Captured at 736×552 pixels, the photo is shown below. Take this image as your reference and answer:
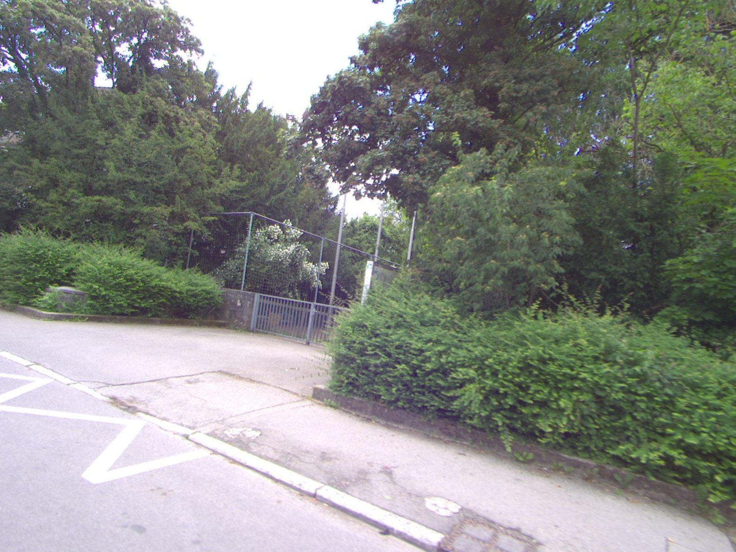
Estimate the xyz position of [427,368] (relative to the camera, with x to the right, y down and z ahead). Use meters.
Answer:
(0.67, 1.02, 5.22)

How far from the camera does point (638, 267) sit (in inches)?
260

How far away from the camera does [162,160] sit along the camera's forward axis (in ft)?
43.0

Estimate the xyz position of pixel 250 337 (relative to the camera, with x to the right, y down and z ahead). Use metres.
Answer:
(-3.11, 1.56, 11.82)

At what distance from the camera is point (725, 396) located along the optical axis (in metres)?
4.67

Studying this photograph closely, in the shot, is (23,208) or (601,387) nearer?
(601,387)

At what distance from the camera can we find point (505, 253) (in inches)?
203

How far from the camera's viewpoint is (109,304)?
10528 millimetres

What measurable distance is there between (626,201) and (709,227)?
7.48ft

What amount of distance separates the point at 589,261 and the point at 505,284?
1954 mm

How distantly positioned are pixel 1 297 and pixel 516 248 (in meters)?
11.2

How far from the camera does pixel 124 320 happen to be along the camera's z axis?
10684 mm

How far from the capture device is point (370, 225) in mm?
42963

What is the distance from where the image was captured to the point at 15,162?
11.9 m

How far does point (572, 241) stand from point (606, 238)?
2.70ft

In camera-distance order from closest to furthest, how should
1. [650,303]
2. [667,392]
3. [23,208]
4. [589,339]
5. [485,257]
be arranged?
[667,392] < [589,339] < [485,257] < [650,303] < [23,208]

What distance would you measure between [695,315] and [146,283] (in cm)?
1101

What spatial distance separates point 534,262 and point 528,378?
1460 mm

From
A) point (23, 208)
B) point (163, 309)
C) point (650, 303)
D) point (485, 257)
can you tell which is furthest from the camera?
point (23, 208)

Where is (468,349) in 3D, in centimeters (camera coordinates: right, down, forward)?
(111, 79, 512)

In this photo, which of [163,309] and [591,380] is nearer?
[591,380]

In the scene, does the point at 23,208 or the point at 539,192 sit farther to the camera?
the point at 23,208

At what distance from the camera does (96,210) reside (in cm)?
1215
